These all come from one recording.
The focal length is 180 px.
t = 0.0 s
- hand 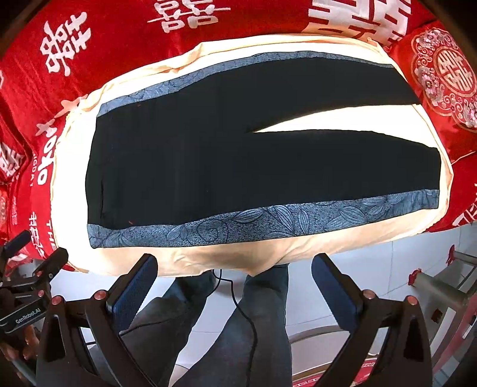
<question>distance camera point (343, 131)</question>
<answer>Approximately 25 centimeters.</answer>
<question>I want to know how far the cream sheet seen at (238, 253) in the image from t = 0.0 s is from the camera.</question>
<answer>About 30 centimeters.</answer>
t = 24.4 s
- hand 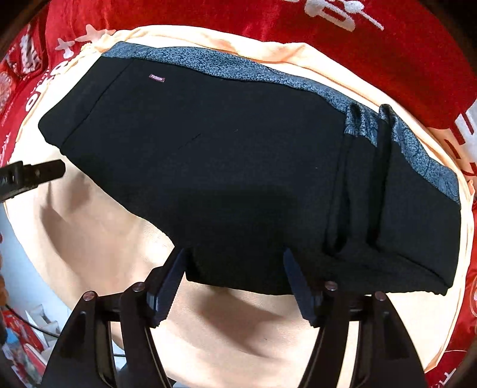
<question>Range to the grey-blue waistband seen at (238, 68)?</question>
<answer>I'd say 16 centimeters.</answer>
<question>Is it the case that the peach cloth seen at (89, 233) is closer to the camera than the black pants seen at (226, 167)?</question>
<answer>no</answer>
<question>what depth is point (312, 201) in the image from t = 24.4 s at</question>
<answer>Around 13 centimeters.</answer>
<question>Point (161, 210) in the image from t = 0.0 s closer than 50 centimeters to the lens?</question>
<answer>yes</answer>
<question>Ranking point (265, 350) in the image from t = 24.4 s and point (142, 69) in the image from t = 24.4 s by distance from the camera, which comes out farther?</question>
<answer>Point (142, 69) in the image from t = 24.4 s sits farther back.</answer>
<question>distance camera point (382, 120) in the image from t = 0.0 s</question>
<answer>Depth: 25 centimeters.</answer>
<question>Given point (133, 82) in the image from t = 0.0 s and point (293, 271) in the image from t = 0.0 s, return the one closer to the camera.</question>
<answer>Looks like point (133, 82) in the image from t = 0.0 s.</answer>
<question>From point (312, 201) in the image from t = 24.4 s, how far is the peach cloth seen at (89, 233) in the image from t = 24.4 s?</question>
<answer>Roughly 24 centimeters in a straight line.</answer>
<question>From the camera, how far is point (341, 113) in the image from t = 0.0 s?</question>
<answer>26 centimeters from the camera.</answer>
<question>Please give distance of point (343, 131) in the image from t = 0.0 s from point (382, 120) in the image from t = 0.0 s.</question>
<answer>About 12 centimeters apart.</answer>
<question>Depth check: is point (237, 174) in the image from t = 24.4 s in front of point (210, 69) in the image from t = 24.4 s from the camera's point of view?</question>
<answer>yes</answer>
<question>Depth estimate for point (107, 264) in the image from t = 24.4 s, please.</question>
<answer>Roughly 16 centimeters from the viewpoint.</answer>
